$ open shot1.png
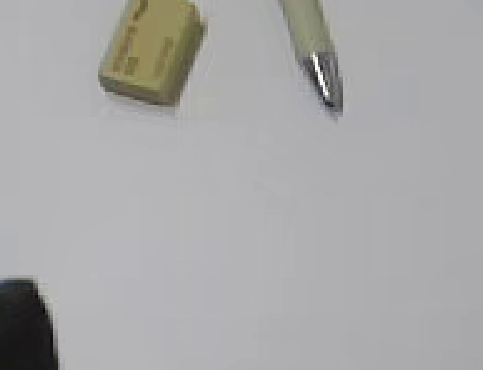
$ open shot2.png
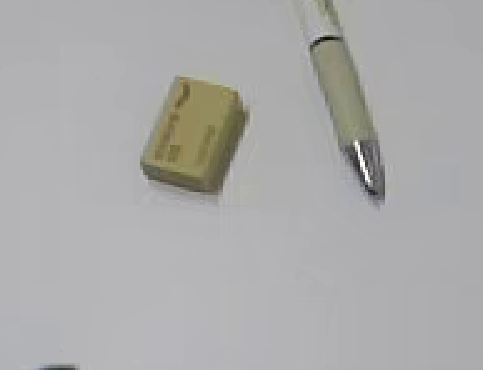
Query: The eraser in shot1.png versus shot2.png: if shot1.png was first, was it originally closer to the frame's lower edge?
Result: No
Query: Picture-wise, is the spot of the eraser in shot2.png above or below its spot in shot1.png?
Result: Below
